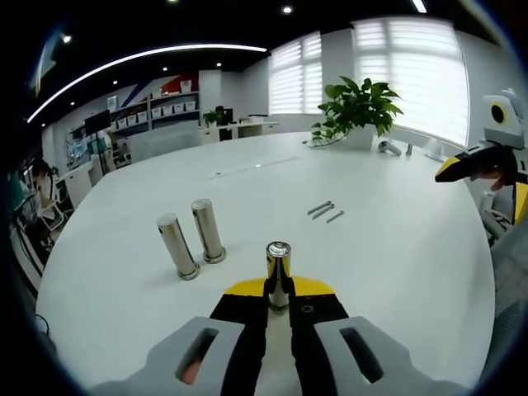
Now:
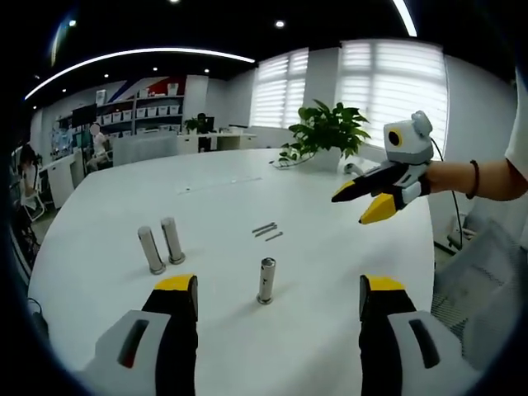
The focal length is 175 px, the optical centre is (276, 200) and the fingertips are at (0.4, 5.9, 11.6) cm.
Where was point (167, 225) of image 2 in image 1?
[202, 209]
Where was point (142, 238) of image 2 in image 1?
[164, 231]
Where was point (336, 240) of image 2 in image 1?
[400, 217]
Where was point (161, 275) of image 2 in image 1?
[195, 279]
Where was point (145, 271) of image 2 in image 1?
[172, 276]
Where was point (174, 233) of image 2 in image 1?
[211, 220]
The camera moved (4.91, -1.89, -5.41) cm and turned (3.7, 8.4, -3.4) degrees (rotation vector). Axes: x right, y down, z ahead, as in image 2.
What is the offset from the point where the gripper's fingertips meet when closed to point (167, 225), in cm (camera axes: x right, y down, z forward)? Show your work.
In image 1: (202, 209)
Lens distortion: too large to triangulate
Depth ≈ 18.4 cm
Right of the camera ≈ -13.3 cm
Down from the camera ≈ 3.1 cm
From the fingertips = (right, down, depth) - fingertips = (-13.3, 3.1, 18.4) - (0.4, 5.9, 11.6) = (-13.7, -2.8, 6.8) cm
Between the fingers? no
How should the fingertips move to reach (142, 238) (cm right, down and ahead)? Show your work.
In image 1: (164, 231)
Lens distortion: too large to triangulate
Depth ≈ 15.7 cm
Right of the camera ≈ -15.7 cm
Down from the camera ≈ 4.5 cm
From the fingertips = (right, down, depth) - fingertips = (-15.7, 4.5, 15.7) - (0.4, 5.9, 11.6) = (-16.1, -1.4, 4.1) cm
Between the fingers? no
